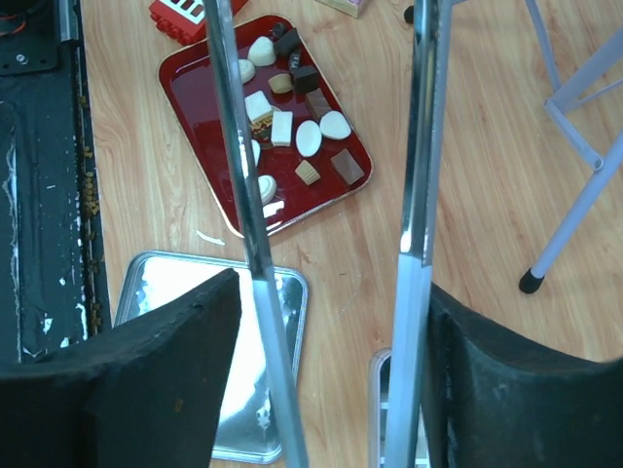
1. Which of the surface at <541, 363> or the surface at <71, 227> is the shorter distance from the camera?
surface at <541, 363>
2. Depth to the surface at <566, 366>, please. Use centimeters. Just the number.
6.2
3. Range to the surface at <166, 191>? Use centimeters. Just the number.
46.4
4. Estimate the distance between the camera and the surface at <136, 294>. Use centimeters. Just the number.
43.9
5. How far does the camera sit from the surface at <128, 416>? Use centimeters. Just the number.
7.6
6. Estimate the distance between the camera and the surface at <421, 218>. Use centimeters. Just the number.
9.6
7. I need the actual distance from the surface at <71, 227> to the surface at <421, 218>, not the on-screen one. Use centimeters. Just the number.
45.8
